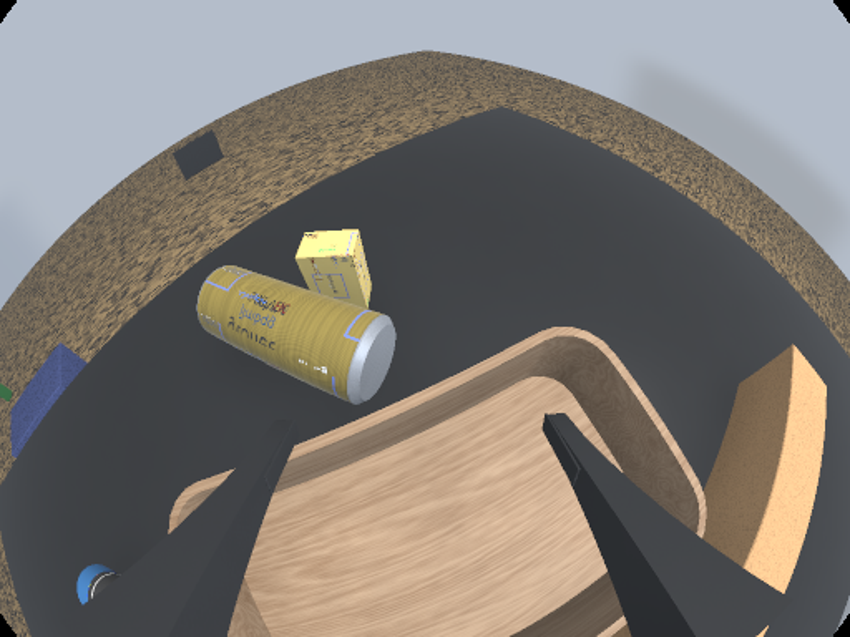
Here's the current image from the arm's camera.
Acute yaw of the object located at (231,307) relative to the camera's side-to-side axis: 21°
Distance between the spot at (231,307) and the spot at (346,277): 8 centimetres
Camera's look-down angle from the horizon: 57°
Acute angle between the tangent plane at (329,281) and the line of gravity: 0°
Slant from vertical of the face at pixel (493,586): 90°
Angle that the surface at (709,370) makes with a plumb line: 90°
